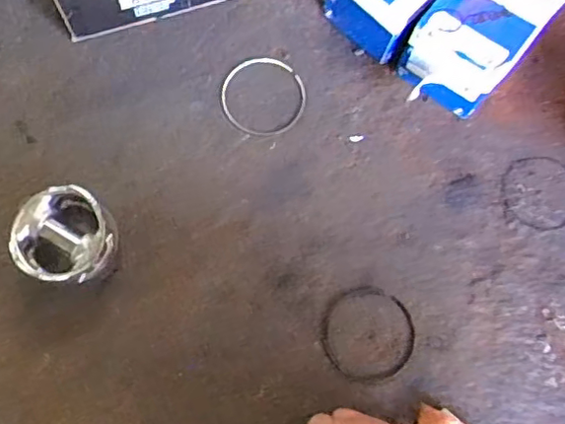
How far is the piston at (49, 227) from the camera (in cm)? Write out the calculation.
Endpoints: (9, 234), (117, 234)
True size ≈ 11.3 cm
Apparent size = 117 - 9 = 108 px
Focal length ≈ 610 px
Depth = focal length * true size / apparent size = 610 * 11.3 / 108 = 63.8 cm
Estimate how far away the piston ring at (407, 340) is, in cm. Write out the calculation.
Endpoints: (368, 285), (368, 383)
True size ≈ 10.3 cm
Apparent size = 383 - 285 = 98 px
Depth = focal length * true size / apparent size = 610 * 10.3 / 98 = 64.1 cm
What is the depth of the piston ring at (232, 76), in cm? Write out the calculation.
Endpoints: (219, 97), (307, 97)
True size ≈ 10.3 cm
Apparent size = 307 - 219 = 88 px
Depth = focal length * true size / apparent size = 610 * 10.3 / 88 = 71.4 cm
